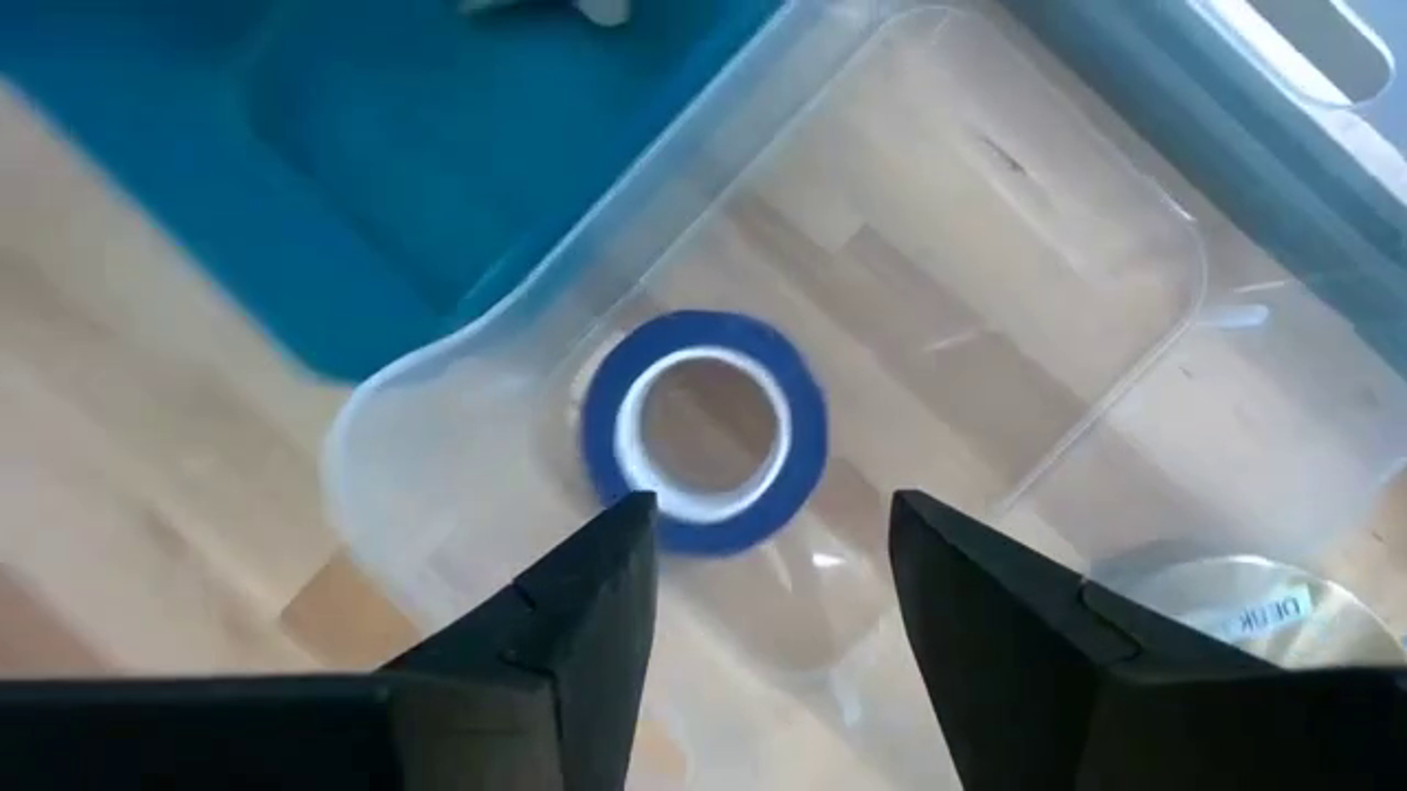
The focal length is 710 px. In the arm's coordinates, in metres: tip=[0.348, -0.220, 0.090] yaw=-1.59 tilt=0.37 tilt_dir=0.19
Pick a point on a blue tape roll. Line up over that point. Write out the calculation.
Blue tape roll: at (715, 524)
Spot straight below the gripper: (781, 472)
Offset right in the image ≈ -0.016 m
Offset up in the image ≈ -0.013 m
Image right, in the arm's axes = (cos(yaw), sin(yaw)) = (cos(-1.59), sin(-1.59)) = (-0.019, -1.000)
Image up, in the arm's axes = (-sin(yaw), cos(yaw)) = (1.000, -0.019)
Move = offset right * image right + offset up * image up = -0.016 * (-0.019, -1.000) + (-0.013) * (1.000, -0.019) = (-0.013, 0.016) m
Goal = tip + move = (0.348, -0.220) + (-0.013, 0.016) = (0.335, -0.204) m
Distance to move = sqrt((-0.013)^2 + 0.016^2) = 0.021 m
Lined up before the move (within 0.02 m)? 0.021 >= 0.02, so no
